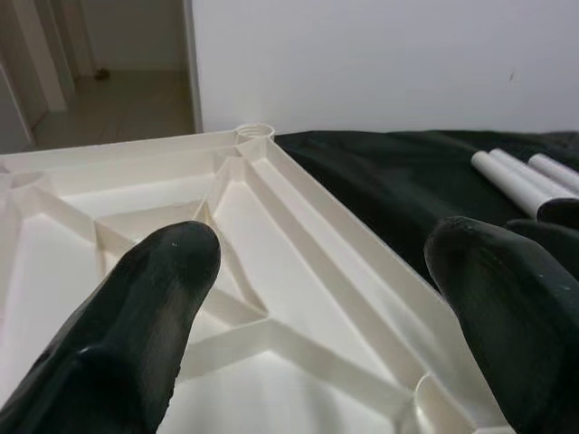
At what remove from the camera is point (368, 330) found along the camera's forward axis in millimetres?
242

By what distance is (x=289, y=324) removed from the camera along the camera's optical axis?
0.794 feet

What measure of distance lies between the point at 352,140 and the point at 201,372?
0.399 m

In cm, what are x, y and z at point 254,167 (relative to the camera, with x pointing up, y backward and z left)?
(5.4, -41.6, 4.4)

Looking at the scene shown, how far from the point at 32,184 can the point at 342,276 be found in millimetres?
284

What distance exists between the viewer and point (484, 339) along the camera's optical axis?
0.076 metres

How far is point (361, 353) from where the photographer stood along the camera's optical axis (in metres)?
0.228

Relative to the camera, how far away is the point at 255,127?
49.2 centimetres

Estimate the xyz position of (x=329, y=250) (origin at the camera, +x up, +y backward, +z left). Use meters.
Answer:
(-0.028, -0.299, -0.029)

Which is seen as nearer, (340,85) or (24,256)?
(24,256)

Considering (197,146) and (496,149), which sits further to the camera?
(496,149)

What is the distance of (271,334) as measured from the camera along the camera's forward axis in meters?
0.235

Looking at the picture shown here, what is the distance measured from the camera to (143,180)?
1.237 ft

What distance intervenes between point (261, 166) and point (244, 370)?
0.824ft

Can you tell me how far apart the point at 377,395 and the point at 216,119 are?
0.392 m

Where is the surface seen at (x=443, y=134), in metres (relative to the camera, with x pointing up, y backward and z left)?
(0.129, -0.585, -0.238)

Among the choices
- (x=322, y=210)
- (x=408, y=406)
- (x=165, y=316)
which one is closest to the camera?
(x=165, y=316)

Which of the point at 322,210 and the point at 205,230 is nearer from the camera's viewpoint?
the point at 205,230

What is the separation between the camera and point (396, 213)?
1.234 feet

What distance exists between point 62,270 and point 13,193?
0.109 meters

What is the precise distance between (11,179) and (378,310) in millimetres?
331

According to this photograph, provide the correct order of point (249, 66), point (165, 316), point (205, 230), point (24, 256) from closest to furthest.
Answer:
point (165, 316) < point (205, 230) < point (24, 256) < point (249, 66)

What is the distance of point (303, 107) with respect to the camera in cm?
51.6
